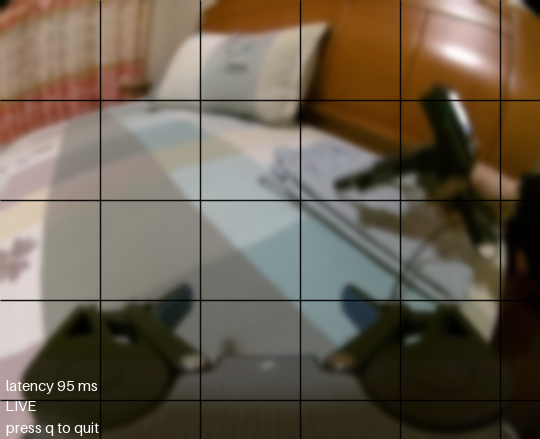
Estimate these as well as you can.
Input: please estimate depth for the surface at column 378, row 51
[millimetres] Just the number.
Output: 511
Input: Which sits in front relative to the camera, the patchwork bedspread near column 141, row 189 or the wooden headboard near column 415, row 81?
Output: patchwork bedspread
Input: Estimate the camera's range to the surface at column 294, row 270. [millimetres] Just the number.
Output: 260
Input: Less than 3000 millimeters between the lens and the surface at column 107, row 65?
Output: yes
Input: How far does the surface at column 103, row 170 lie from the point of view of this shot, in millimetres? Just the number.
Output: 412
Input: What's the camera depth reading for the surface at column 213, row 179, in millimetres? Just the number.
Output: 401
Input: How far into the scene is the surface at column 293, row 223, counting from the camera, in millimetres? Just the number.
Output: 325
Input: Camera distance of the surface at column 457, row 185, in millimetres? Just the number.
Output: 195
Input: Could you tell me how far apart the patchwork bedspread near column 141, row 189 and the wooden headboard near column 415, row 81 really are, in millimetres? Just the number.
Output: 648
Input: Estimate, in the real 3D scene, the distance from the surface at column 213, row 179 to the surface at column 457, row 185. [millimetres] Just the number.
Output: 347
